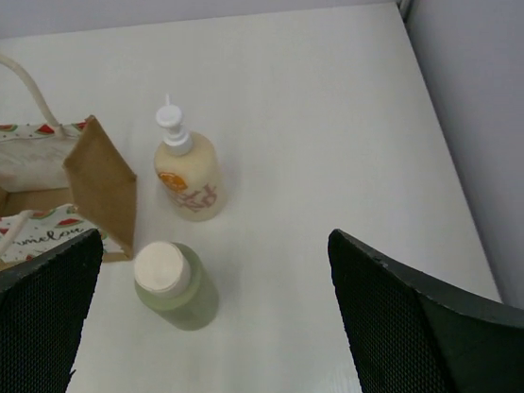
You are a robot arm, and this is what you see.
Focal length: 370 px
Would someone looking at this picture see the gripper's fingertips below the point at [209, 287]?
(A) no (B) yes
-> A
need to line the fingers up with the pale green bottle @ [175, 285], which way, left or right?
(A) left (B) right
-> A
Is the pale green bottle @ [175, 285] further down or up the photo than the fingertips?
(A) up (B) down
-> B
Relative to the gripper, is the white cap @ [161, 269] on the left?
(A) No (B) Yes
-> B
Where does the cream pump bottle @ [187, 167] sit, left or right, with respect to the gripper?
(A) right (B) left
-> B
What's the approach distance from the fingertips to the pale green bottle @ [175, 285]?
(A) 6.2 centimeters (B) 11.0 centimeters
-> A
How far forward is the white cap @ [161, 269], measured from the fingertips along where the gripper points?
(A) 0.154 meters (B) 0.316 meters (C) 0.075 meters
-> C
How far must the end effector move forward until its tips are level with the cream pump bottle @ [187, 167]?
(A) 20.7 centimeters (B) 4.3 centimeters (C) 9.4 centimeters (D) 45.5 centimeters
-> A
